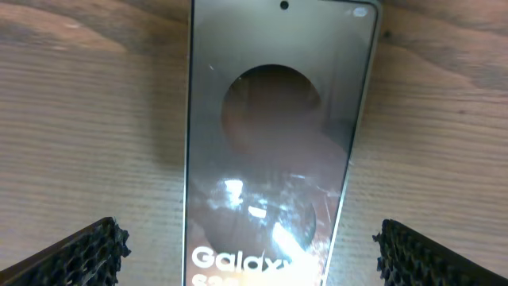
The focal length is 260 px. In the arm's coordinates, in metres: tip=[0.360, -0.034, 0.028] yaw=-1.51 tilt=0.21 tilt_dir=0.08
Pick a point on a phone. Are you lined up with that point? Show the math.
Phone: at (270, 143)
Going straight down, the gripper lands at: (254, 196)
Error right in the picture ≈ 0.007 m
Error up in the picture ≈ 0.028 m
Picture right, in the arm's axes = (cos(yaw), sin(yaw)) = (cos(-1.51), sin(-1.51)) = (0.061, -0.998)
Picture up, in the arm's axes = (-sin(yaw), cos(yaw)) = (0.998, 0.061)
Move = error right · picture right + error up · picture up = 0.007 · (0.061, -0.998) + 0.028 · (0.998, 0.061) = (0.028, -0.005) m
Target = tip + move = (0.360, -0.034) + (0.028, -0.005) = (0.388, -0.039) m
Length of the move = √(0.028² + (-0.005)²) = 0.028 m
Lined up (within 0.02 m)? 0.028 ≥ 0.02, so no
